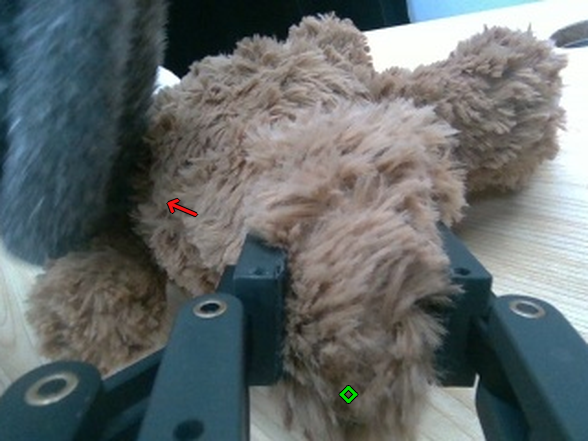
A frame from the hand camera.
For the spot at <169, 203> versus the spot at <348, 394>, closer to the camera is the spot at <348, 394>.
